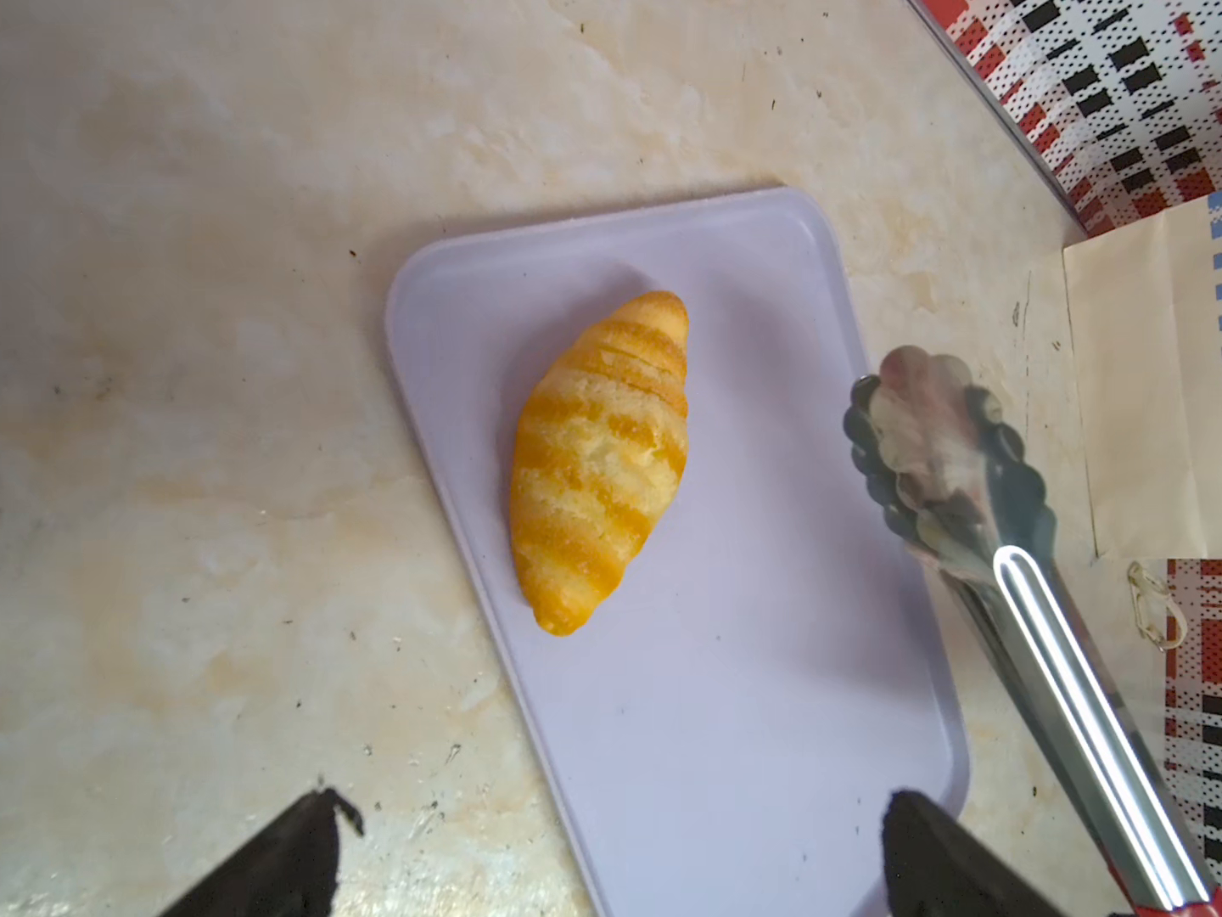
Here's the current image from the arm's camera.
What's the actual width across the golden fake bread at column 602, row 440? In m, please.
=> about 0.064 m
How far does the camera sit from the golden fake bread at column 602, row 440? In m, please.
=> about 0.205 m
How much length does the golden fake bread at column 602, row 440 have? In m, please.
=> about 0.117 m
